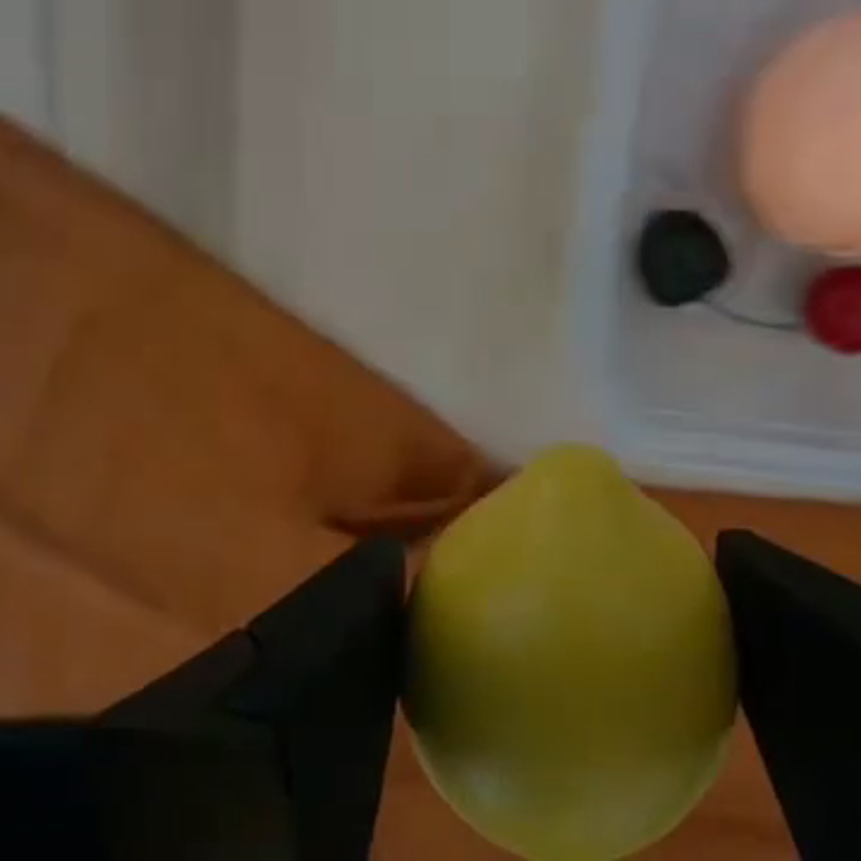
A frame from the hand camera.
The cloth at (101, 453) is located 0.184 metres from the end effector's fingertips.
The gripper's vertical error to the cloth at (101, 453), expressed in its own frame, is 0.030 metres down.
